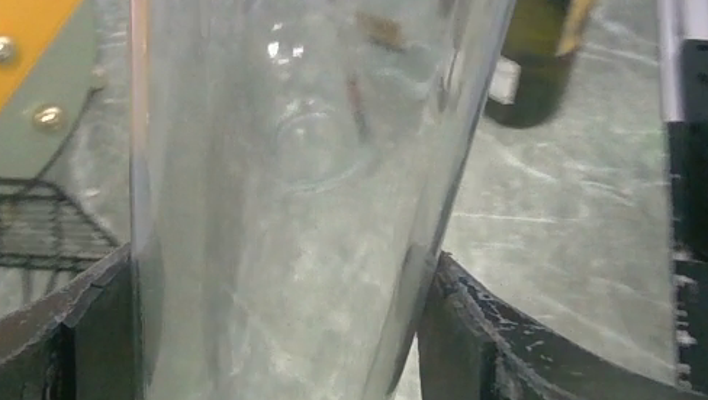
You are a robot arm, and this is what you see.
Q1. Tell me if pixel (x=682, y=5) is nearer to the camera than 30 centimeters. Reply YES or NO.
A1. NO

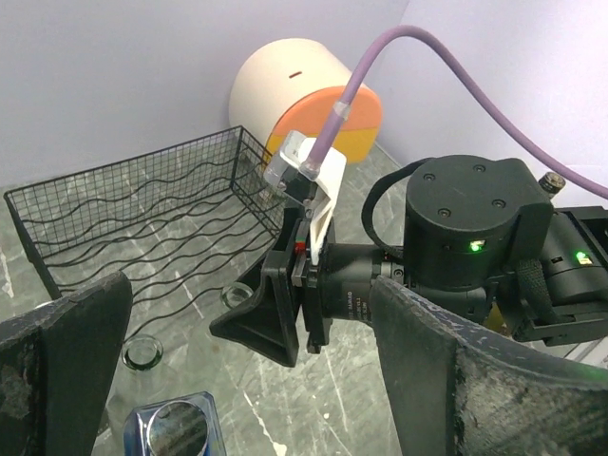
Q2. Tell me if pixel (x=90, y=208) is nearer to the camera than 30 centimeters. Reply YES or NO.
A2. NO

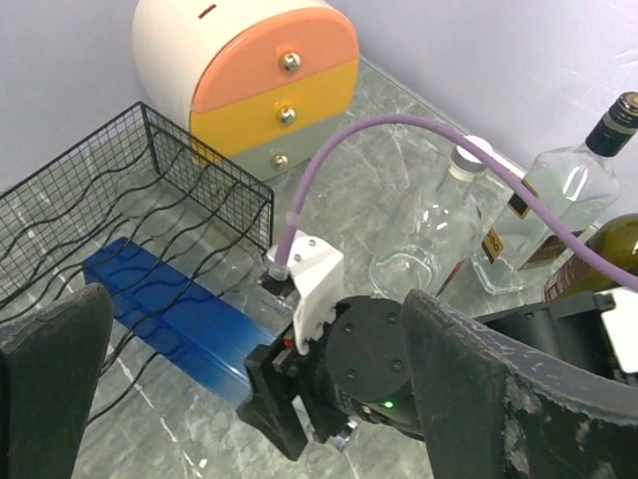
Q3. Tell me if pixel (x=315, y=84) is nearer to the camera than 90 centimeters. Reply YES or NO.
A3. YES

